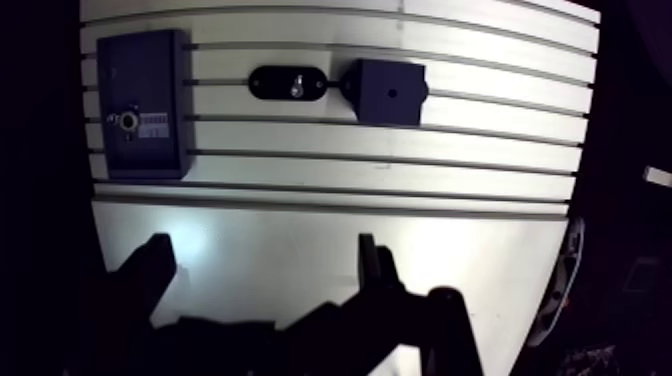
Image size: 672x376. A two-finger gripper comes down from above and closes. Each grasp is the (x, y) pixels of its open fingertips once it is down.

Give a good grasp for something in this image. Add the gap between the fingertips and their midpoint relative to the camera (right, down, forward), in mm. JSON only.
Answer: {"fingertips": [[377, 126], [382, 55]], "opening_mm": 90, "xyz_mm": [59, -132, 457]}

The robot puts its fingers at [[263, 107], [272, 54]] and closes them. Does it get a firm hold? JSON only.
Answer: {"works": true}

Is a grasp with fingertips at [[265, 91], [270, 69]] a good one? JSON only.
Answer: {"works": false, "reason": "too_narrow"}

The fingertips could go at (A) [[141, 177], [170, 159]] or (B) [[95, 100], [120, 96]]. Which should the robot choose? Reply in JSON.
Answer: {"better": "B", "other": "too_narrow"}

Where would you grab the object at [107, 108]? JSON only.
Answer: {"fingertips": [[130, 99], [134, 145]]}

